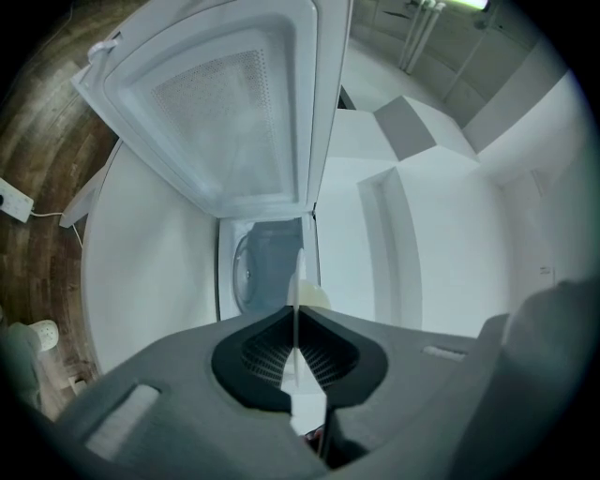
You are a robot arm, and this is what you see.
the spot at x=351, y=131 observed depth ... 58.1 cm.
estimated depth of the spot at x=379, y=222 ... 68.7 cm.
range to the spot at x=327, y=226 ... 68.0 cm.
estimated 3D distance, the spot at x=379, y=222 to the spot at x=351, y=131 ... 48.8 cm.
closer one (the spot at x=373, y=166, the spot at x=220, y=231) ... The spot at x=220, y=231.
